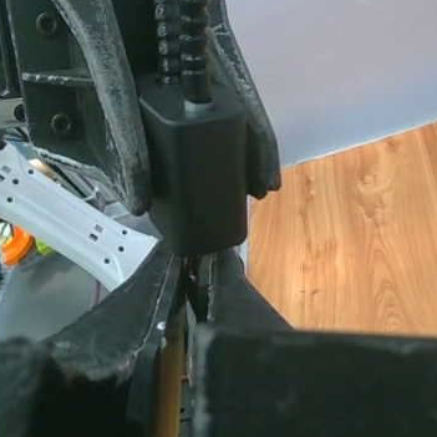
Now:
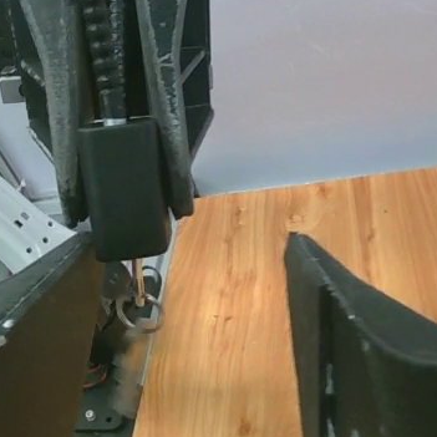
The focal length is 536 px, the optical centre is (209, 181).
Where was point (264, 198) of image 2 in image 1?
[332, 163]
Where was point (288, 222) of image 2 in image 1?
[360, 184]
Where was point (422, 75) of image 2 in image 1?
out of view
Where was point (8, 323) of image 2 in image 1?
on the gripper
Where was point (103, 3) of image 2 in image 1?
moved
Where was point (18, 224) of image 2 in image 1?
[93, 237]
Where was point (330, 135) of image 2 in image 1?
[390, 85]
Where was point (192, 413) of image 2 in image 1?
hidden
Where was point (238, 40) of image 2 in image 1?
[276, 9]
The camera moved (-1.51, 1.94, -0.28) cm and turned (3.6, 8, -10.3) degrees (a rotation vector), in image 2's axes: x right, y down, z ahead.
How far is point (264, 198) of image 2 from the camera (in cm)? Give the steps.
Match in image 1: (332, 163)
Lens distortion: small
With the camera's turn undone = (332, 163) rotated by (-3.6, -8, 10.3) degrees = (254, 212)
Shift in y = 212 - 198 = 14 px
Pixels from centre = 212 - 181 = 31 px
Depth = (focal length * move down - pixels from centre * move ahead) / shift = (536 * 1.94 - 31 * (-0.28)) / 14 = (1039.84 - (-8.68)) / 14 = 1048.52 / 14 = 74.9 cm
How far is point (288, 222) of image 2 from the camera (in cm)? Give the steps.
Match in image 1: (360, 184)
Lens distortion: small
With the camera's turn undone = (360, 184) rotated by (-3.6, -8, 10.3) degrees = (277, 237)
Shift in y = 237 - 222 = 15 px
Pixels from centre = 237 - 181 = 56 px
Depth = (focal length * move down - pixels from centre * move ahead) / shift = (536 * 1.94 - 56 * (-0.28)) / 15 = (1039.84 - (-15.68)) / 15 = 1055.52 / 15 = 70.4 cm
